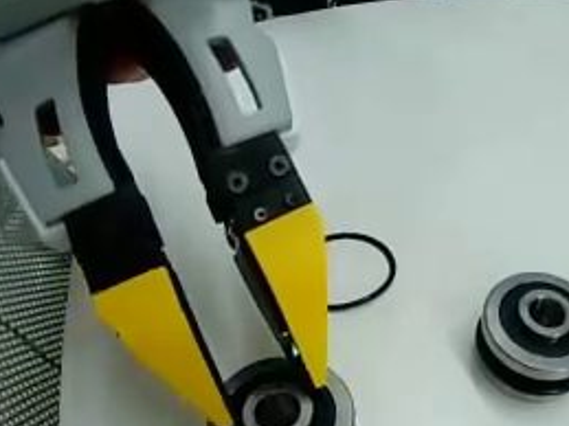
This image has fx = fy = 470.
<question>If you measured straight from the surface at <444, 323> to the surface at <559, 23> with a ruler, what would you get? Round it.</question>
<answer>About 50 centimetres.</answer>
<question>How far is the surface at <126, 361> from me, looking through this camera? Round it.</question>
<answer>I'd say 16 centimetres.</answer>
<question>Give me the range from the camera to the surface at <306, 249>. Round it.</question>
<answer>It's about 12 centimetres away.</answer>
